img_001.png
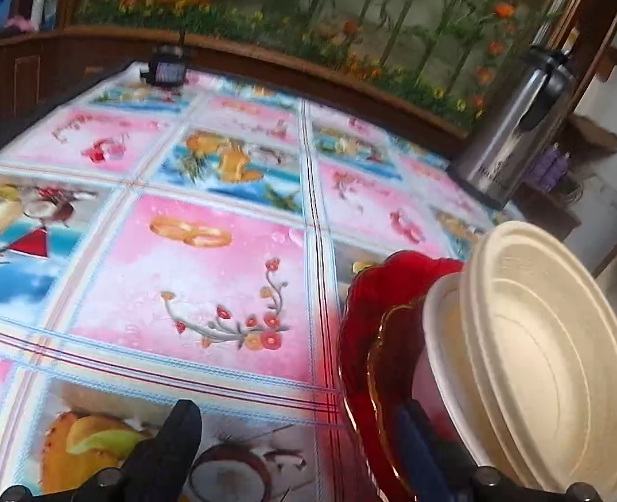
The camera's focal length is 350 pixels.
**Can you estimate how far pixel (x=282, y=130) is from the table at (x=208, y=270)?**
28.8 centimetres

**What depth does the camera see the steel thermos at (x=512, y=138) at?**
49.4 centimetres

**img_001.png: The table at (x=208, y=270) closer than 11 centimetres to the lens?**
no

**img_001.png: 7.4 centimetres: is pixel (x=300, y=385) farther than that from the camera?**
yes

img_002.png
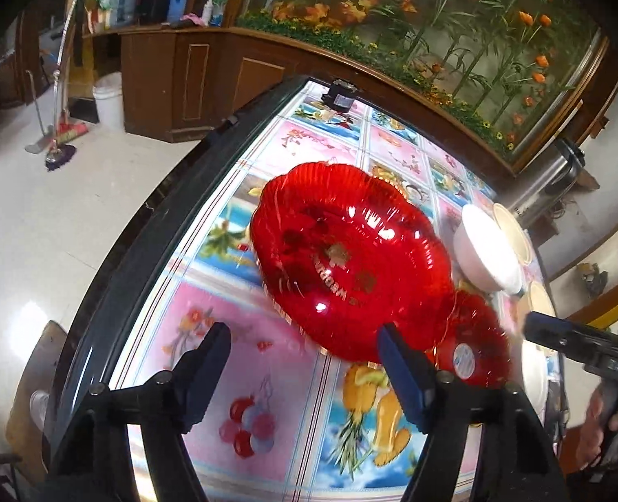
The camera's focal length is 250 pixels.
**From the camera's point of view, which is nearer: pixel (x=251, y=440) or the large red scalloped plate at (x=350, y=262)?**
pixel (x=251, y=440)

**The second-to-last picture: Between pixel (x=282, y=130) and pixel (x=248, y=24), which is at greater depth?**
pixel (x=248, y=24)

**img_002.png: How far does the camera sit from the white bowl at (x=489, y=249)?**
33.8 centimetres

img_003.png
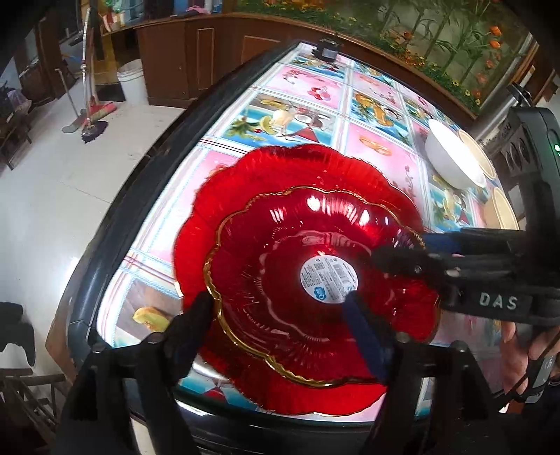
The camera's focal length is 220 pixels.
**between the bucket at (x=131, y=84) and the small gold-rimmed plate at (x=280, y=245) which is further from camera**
the bucket

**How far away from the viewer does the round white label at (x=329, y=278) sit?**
15.8 centimetres

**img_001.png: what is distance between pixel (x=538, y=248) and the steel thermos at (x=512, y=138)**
43.4 centimetres

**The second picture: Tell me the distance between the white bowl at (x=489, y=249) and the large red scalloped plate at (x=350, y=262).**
27.0 centimetres

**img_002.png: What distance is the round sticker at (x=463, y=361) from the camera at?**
23.6 centimetres

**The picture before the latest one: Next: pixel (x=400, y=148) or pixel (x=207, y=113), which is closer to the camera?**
pixel (x=400, y=148)

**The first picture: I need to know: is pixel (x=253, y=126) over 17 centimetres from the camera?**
yes

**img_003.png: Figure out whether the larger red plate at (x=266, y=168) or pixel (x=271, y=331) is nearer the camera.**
pixel (x=271, y=331)

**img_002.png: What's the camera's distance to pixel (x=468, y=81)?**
89.5 centimetres

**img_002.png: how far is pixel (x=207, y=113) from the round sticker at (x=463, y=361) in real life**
160.8 centimetres

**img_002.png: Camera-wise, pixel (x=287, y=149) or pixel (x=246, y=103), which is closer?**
pixel (x=287, y=149)

